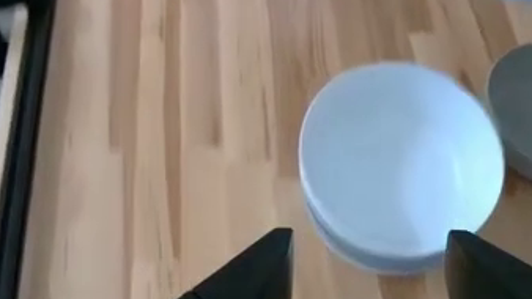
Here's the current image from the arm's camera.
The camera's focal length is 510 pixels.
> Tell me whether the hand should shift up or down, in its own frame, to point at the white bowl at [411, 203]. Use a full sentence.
For pointing at the white bowl at [411, 203], the required vertical shift in gripper coordinates is down.
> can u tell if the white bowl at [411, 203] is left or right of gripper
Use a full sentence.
To grasp the white bowl at [411, 203], the jaws have to slide right.
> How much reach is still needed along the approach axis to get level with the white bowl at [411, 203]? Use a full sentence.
Ignoring sideways offset, the white bowl at [411, 203] is ahead of the fingertips along the gripper's axis by 23.7 cm.
